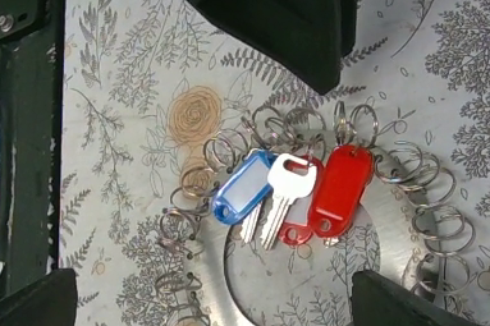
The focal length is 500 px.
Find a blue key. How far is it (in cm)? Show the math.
Location: (246, 188)
Edges: (218, 220), (276, 154)
Span in the image = √((276 - 218)² + (220 - 154)²) = 88 px
True span ≈ 4.9 cm
Distance = focal length × true span / span in the image = 500 × 4.9 / 88 = 27.8 cm
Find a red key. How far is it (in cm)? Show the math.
Location: (348, 170)
Edges: (320, 236), (359, 148)
Span in the image = √((359 - 320)² + (236 - 148)²) = 96 px
True span ≈ 4.9 cm
Distance = focal length × true span / span in the image = 500 × 4.9 / 96 = 25.5 cm
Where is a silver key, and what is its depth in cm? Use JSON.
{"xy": [292, 186], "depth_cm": 26.8}
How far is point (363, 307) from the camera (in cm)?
13.7
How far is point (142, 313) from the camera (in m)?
0.308
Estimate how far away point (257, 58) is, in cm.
30.0
